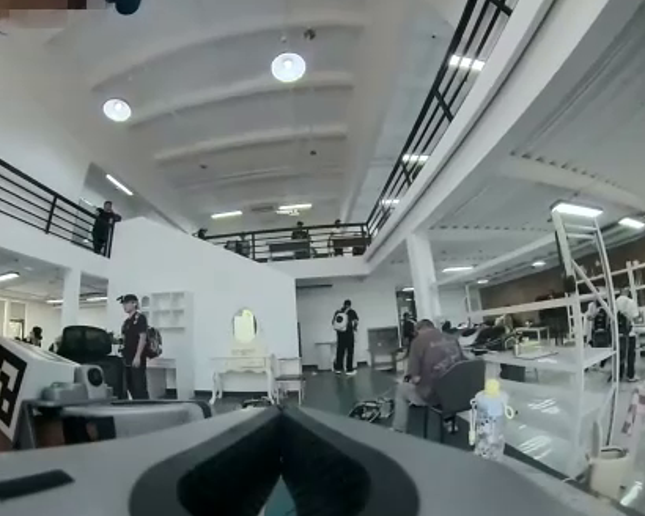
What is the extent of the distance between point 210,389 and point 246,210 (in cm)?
675.3

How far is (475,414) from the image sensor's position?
1.442ft

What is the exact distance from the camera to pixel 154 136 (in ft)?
16.318

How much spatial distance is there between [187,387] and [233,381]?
0.836 m

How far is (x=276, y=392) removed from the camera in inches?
132.67

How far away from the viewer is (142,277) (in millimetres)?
3723

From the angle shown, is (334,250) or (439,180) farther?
(334,250)

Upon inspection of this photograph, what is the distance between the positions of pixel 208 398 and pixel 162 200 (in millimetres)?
6030

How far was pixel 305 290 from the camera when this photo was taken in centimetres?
633.7

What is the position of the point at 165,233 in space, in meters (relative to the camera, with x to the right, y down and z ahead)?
(-2.996, -0.548, 3.992)

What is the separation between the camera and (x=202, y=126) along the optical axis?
5.188 m

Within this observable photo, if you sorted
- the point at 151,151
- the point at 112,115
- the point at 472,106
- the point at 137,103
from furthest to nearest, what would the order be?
the point at 151,151 → the point at 137,103 → the point at 112,115 → the point at 472,106

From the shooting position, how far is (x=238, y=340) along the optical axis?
3759mm

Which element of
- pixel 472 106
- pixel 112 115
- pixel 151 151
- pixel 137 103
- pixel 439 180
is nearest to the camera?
pixel 472 106

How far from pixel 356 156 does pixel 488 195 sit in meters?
3.806

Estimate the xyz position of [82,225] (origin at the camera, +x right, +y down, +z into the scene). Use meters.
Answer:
(-5.083, -0.891, 3.591)

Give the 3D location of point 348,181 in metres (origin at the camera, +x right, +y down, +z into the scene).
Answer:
(0.815, -2.338, 7.251)

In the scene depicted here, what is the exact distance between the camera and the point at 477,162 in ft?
6.127

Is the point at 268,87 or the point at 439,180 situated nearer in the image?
the point at 439,180

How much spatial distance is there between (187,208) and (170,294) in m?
5.127

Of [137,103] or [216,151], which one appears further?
[216,151]

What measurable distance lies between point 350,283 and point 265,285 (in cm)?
297.1

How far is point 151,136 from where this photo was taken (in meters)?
4.936
